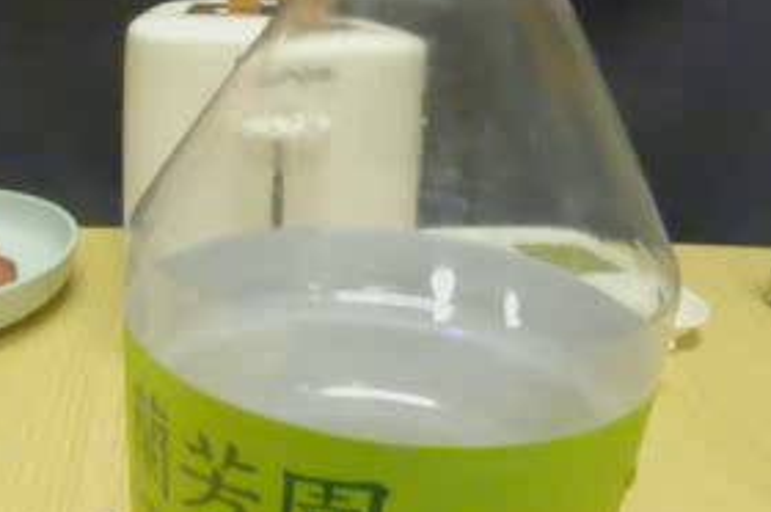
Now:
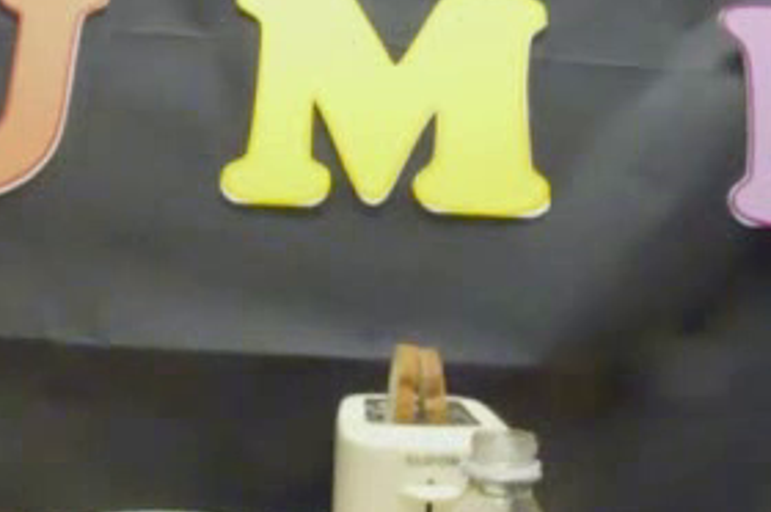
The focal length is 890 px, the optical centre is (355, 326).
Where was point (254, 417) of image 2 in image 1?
[53, 64]
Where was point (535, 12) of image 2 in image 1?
out of view
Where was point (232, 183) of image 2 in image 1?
out of view
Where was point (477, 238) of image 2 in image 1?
out of view
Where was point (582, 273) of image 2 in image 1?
out of view
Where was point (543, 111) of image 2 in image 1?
out of view
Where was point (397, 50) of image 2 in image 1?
out of view
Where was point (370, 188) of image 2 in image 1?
out of view
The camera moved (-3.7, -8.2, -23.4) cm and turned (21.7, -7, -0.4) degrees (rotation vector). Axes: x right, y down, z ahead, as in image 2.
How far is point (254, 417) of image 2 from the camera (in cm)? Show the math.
Same point in image 1: (53, 64)
Lens distortion: too large to triangulate
Estimated depth ≈ 85.7 cm
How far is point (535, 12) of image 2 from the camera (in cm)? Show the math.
Same point in image 1: out of view, so can't triangulate
Estimated depth ≈ 88.9 cm
